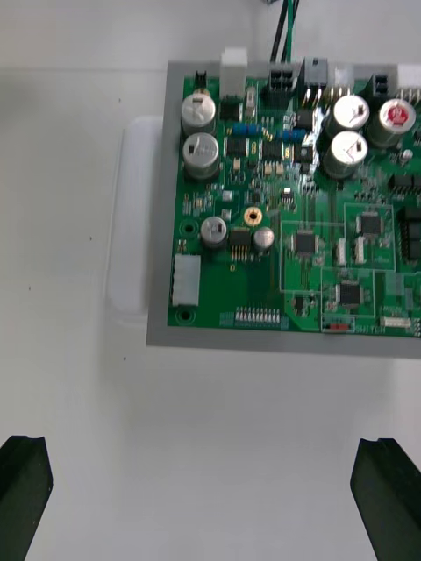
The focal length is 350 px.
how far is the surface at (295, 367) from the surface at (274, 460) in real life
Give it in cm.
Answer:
Close to 8.1 centimetres.
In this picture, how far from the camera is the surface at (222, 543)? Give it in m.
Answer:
It's about 0.284 metres away.
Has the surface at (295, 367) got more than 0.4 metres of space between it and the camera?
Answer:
No.
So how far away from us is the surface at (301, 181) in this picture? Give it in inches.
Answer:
The depth is 7.1 inches.
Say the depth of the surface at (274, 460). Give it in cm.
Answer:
Its depth is about 29.5 centimetres.
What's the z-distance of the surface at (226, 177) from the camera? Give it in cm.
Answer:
Maybe 18.1 centimetres.
